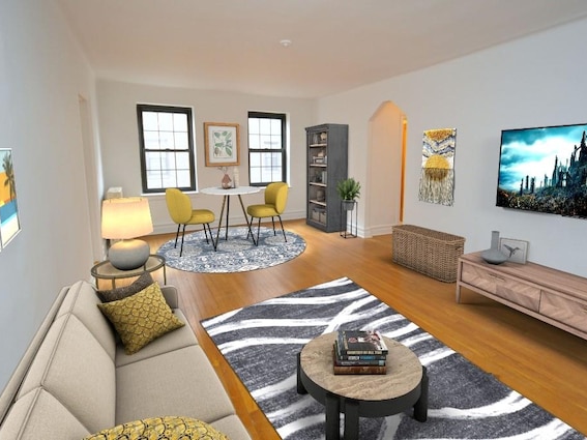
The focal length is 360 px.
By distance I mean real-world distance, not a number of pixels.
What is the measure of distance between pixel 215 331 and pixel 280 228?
12.8 ft

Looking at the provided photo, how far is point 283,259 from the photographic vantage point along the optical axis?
472 centimetres

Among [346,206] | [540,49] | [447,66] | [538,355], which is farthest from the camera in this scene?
[346,206]

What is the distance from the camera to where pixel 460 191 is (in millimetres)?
4100

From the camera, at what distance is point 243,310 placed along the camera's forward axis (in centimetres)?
324

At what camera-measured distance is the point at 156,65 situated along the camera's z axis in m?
4.42

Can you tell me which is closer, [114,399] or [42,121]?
[114,399]

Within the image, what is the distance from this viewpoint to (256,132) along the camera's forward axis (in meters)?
6.91

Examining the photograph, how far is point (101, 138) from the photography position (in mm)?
5617

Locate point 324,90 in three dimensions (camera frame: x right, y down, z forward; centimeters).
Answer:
(53, -220, 608)

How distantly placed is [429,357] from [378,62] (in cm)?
329

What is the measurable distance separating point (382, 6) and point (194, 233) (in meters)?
4.61

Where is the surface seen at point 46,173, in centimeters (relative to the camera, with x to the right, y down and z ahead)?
(-137, -26, 200)

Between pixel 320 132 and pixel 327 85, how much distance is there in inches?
34.7

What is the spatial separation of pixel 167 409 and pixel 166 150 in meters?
5.42

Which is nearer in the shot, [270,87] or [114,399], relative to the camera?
[114,399]

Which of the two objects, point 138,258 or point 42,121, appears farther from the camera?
point 138,258

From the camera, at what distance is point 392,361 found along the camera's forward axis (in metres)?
1.86

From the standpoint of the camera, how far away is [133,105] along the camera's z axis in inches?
226

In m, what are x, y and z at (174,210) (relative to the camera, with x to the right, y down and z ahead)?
(-1.62, -0.13, 4.89)

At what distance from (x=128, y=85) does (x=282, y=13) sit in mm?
3860

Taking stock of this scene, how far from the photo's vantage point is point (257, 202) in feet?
22.8

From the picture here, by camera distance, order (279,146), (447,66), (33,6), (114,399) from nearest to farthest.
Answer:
(114,399) → (33,6) → (447,66) → (279,146)
